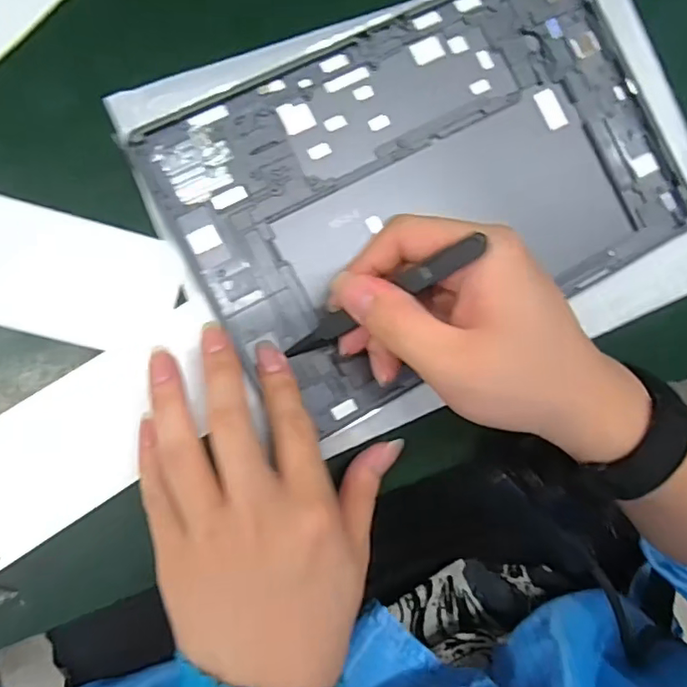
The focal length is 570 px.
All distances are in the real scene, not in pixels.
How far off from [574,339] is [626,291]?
9.3cm

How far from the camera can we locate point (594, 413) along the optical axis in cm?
23.4

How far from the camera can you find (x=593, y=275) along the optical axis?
0.307m

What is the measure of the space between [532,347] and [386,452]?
0.272 ft

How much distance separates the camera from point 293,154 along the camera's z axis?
11.05 inches

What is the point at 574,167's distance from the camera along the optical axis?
312 millimetres

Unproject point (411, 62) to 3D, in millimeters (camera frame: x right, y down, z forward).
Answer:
(35, -145, 296)

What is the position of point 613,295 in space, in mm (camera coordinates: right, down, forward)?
(145, -26, 310)

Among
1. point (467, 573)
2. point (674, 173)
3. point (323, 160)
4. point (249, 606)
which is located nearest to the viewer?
point (249, 606)

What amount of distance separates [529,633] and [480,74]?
0.923ft

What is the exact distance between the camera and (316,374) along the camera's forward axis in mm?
276

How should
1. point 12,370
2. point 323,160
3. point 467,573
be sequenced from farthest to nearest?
point 467,573, point 323,160, point 12,370

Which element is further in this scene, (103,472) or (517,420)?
(103,472)

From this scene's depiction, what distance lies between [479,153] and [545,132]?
0.041 m

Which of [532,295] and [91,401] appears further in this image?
[91,401]

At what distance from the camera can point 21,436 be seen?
255mm

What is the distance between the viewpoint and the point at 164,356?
242 mm

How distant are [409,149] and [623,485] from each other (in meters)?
0.187

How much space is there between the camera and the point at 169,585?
0.747 ft

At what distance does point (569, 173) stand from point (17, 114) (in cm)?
27.7

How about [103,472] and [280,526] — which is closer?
[280,526]

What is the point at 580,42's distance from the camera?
1.030 ft

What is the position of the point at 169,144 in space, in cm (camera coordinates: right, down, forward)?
(-8.2, -9.4, 27.0)
